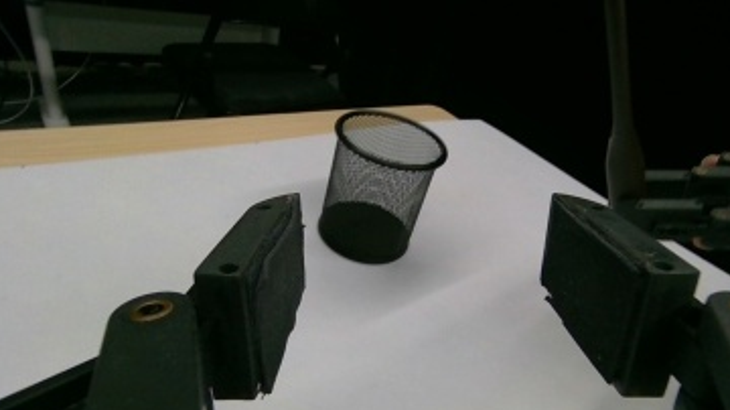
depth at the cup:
344 mm
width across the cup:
74 mm
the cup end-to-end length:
128 mm
